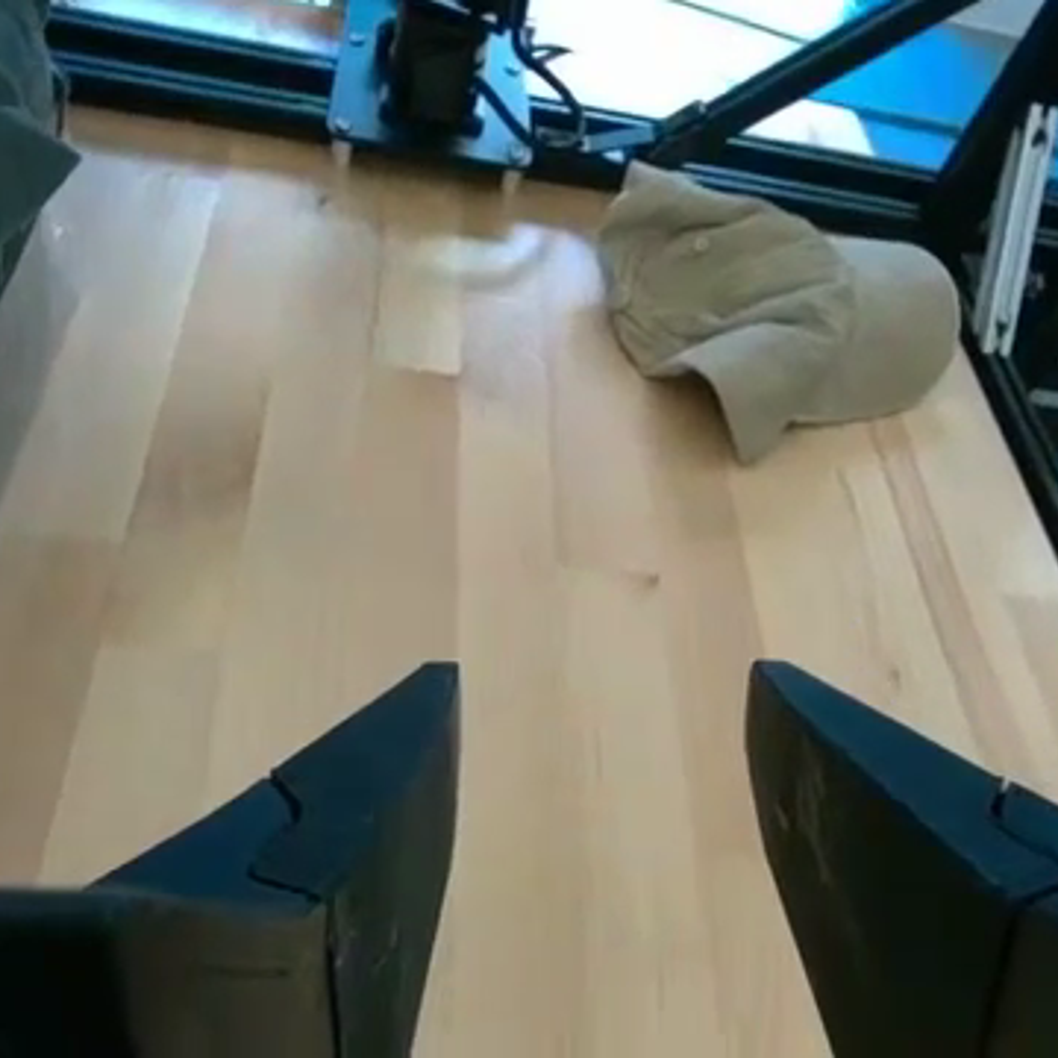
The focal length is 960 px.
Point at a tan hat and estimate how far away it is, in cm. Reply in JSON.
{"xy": [759, 304], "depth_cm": 52.3}
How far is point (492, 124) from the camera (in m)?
0.599
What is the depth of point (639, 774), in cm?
38.6
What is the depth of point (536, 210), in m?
0.598
